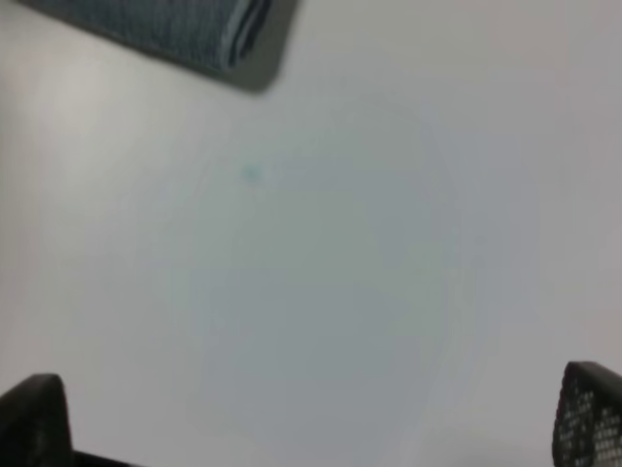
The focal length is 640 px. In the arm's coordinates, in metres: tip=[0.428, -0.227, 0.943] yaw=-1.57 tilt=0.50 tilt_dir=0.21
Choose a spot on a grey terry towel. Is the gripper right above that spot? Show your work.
Grey terry towel: pixel (210, 34)
Spot straight below the gripper: (323, 348)
Gap right in the picture ~ -0.055 m
Gap up in the picture ~ 0.151 m
Picture right, in the arm's axes = (cos(yaw), sin(yaw)) = (cos(-1.57), sin(-1.57)) = (0.001, -1.000)
Picture up, in the arm's axes = (-sin(yaw), cos(yaw)) = (1.000, 0.001)
Move = gap right * picture right + gap up * picture up = -0.055 * (0.001, -1.000) + 0.151 * (1.000, 0.001) = (0.151, 0.055) m
New position = tip + move = (0.428, -0.227) + (0.151, 0.055) = (0.579, -0.172) m
Length of the move = sqrt(0.151**2 + 0.055**2) = 0.161 m
Lined up (within 0.02 m)? 0.161 >= 0.02, so no
